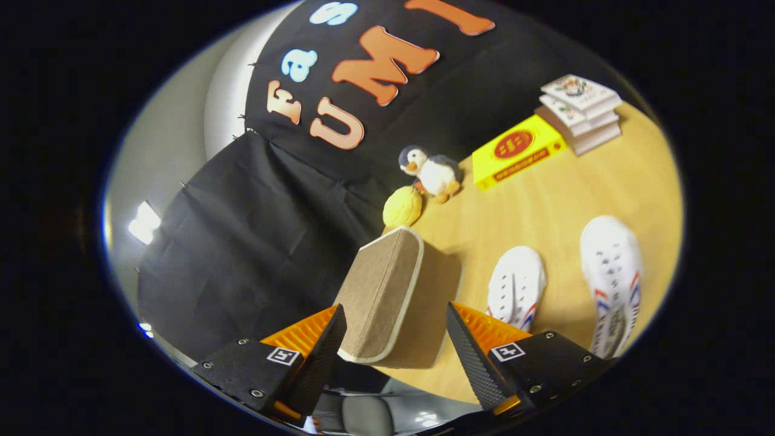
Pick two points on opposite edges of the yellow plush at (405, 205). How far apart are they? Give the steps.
Physical size ≈ 13.6 cm
Edges: (383, 209), (422, 203)
Size in the image = sqrt((422 - 383)^2 + (209 - 203)^2) = 39 px
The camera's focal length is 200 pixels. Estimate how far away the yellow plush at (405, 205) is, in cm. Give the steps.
Depth = focal length * physical size / size in the image = 200 * 13.6 / 39 = 69.7 cm
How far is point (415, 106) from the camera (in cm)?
62.9
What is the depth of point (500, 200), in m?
0.407
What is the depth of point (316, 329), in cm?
9.9
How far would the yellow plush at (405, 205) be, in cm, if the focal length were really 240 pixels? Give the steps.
Depth = focal length * physical size / size in the image = 240 * 13.6 / 39 = 83.7 cm
